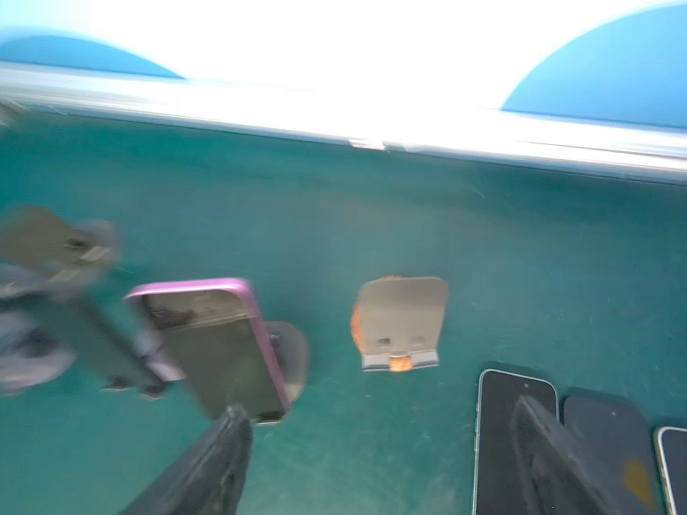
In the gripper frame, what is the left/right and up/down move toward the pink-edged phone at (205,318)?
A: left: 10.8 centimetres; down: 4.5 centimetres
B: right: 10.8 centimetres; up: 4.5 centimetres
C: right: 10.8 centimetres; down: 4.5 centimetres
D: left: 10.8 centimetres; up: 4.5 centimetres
A

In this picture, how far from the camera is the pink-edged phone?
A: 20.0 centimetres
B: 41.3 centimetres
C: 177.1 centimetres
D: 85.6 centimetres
A

